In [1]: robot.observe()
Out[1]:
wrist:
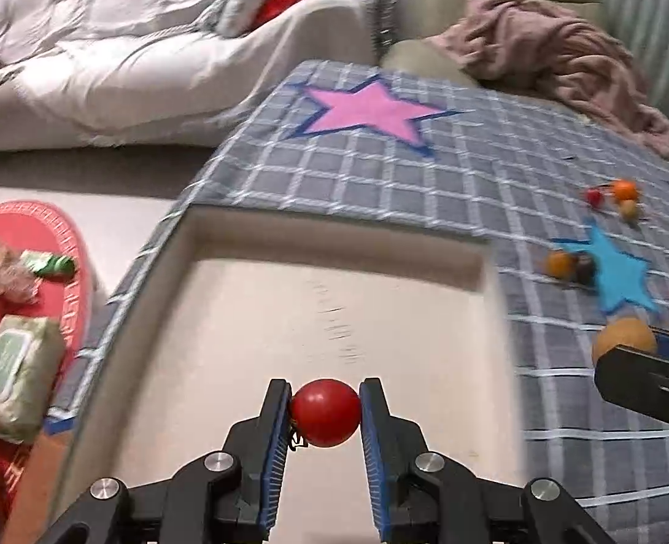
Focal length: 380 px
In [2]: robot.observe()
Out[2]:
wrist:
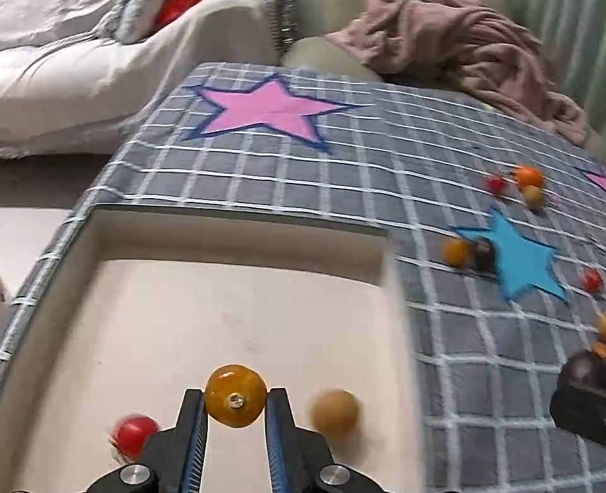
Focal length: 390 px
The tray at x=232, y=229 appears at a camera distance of 25.7 cm.
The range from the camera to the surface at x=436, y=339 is 24.1 cm.
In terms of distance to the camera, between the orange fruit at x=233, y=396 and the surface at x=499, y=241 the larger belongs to the surface at x=499, y=241.
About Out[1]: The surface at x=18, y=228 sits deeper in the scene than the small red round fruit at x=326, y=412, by 44.6 cm.
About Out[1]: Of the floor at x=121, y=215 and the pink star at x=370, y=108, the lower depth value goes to the pink star.
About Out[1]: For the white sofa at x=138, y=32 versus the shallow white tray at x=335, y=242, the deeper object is the white sofa.
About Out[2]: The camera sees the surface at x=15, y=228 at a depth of 101.4 cm.
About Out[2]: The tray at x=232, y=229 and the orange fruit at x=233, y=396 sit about 16.3 cm from each other.
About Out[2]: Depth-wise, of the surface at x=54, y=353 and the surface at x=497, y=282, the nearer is the surface at x=54, y=353.
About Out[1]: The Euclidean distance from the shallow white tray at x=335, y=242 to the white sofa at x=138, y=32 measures 163.9 cm.
